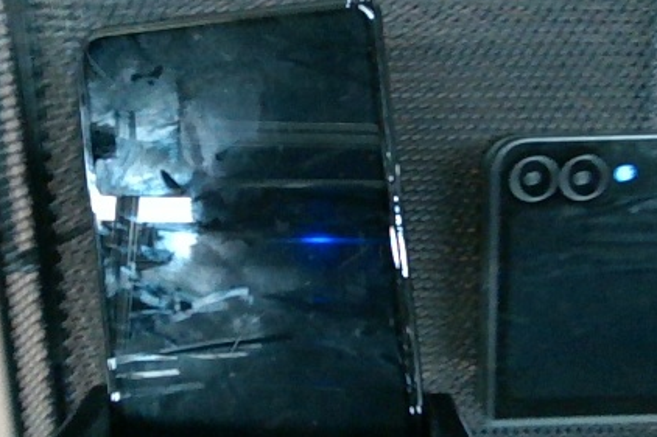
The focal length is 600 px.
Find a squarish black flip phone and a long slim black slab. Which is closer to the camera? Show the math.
Squarish black flip phone: pixel (618, 283), depth ≈ 16.3 cm
Long slim black slab: pixel (245, 254), depth ≈ 13.7 cm
Comparison: 13.7 < 16.3
Answer: long slim black slab
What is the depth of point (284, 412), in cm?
13.7
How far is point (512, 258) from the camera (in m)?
0.16
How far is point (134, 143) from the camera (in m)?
0.14
